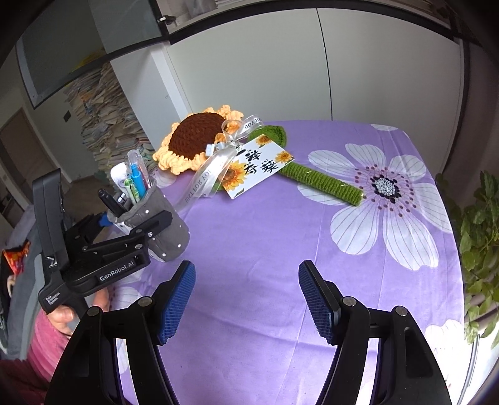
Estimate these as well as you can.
Imagine someone sliding the crochet sunflower over to the printed card. Right or left, in the image?
=> right
Would you say the printed card is wider than 50 mm? Yes or no?
=> yes
